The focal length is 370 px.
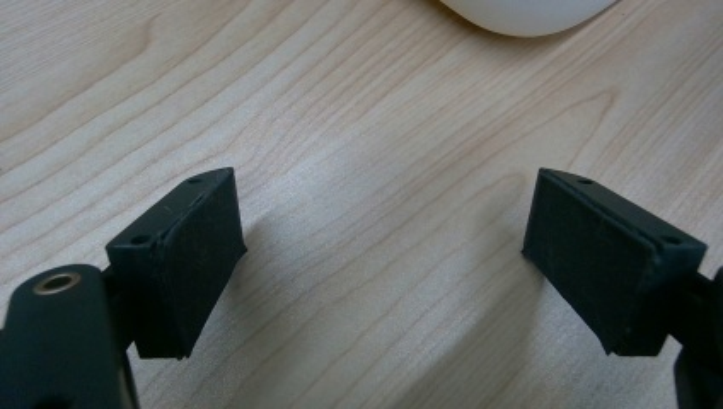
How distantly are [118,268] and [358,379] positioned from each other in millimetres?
59

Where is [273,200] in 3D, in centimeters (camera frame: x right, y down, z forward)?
(-2.6, -0.1, 10.9)

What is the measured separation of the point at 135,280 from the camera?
6.3 centimetres

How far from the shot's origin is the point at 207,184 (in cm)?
8.3

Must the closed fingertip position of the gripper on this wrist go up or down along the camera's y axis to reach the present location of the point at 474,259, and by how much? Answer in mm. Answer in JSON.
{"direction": "down", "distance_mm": 20}

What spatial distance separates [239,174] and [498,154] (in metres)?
0.080

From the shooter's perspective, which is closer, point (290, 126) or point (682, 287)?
point (682, 287)

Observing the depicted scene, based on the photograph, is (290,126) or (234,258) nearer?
(234,258)

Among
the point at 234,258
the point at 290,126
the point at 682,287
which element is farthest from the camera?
the point at 290,126

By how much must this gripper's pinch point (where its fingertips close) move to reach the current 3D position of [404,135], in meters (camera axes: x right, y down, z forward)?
(0.009, -0.017, 0.011)

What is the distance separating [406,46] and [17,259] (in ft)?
0.445

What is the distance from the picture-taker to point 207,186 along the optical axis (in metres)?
0.082

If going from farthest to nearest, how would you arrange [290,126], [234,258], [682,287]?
[290,126] → [234,258] → [682,287]

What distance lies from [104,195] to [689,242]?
0.456 feet

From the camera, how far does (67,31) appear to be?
0.434 ft

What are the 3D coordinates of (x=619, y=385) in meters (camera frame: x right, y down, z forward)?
(0.064, 0.045, 0.091)

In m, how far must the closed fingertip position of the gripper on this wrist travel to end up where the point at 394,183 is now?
0.007

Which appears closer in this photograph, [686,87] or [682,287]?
[682,287]

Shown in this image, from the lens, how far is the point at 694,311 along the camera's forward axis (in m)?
0.061

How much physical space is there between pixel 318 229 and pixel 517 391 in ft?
0.215

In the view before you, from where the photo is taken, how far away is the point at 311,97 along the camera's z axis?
0.123m

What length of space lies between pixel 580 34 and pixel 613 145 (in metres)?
0.048

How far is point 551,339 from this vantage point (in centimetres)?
9.5

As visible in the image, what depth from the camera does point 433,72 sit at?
0.422 feet

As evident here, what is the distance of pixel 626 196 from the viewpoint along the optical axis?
111mm

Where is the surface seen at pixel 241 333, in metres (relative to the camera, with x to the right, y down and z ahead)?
(-0.031, 0.033, 0.094)

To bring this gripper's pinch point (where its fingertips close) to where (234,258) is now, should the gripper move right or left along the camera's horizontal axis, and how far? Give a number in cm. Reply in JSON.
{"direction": "left", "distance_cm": 3.8}
